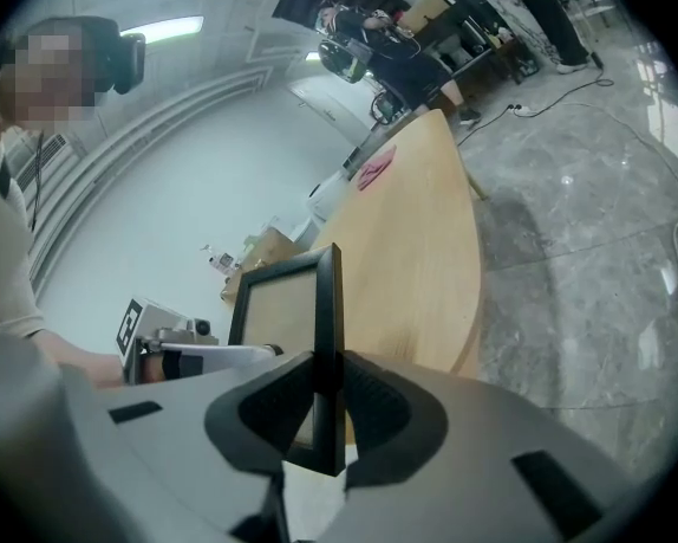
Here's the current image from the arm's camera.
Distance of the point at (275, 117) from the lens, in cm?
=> 221.9
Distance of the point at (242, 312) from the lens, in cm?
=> 15.2
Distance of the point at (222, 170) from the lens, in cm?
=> 165.0
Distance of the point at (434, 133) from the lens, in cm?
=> 34.4
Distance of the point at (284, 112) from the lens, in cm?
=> 233.4
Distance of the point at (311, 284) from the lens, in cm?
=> 13.7
